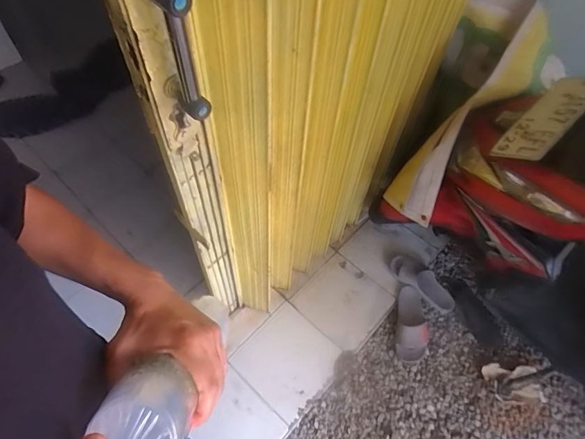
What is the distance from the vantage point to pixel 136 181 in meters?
1.619

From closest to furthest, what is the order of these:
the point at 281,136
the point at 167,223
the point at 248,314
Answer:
1. the point at 281,136
2. the point at 248,314
3. the point at 167,223

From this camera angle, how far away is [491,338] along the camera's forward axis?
1.363 metres

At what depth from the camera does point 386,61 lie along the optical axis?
1058 millimetres

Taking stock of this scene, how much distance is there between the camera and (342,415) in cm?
123.2

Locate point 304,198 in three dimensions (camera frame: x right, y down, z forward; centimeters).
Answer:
(3.3, -5.9, 110.0)

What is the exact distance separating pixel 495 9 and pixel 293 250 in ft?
2.827

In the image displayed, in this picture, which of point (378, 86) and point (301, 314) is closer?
point (378, 86)

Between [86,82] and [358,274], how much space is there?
1526 mm

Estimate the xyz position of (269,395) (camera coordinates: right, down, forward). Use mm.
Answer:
(-71, 549, 1242)

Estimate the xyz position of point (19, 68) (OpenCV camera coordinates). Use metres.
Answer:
(-1.283, -0.708, 1.822)

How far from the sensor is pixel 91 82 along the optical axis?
1841 mm

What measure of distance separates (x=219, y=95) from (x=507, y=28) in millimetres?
855

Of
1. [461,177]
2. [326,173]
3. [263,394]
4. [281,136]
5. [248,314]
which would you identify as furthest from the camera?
[248,314]

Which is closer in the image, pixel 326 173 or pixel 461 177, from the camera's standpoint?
pixel 461 177

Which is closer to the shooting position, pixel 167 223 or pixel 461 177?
pixel 461 177

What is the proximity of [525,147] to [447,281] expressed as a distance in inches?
31.44

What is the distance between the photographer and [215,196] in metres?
0.842

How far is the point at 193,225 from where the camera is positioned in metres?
0.856

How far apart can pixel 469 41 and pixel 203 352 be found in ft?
3.475

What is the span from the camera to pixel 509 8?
1012 mm

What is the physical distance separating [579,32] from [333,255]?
1.005 meters

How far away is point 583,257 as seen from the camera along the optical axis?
1.313 meters
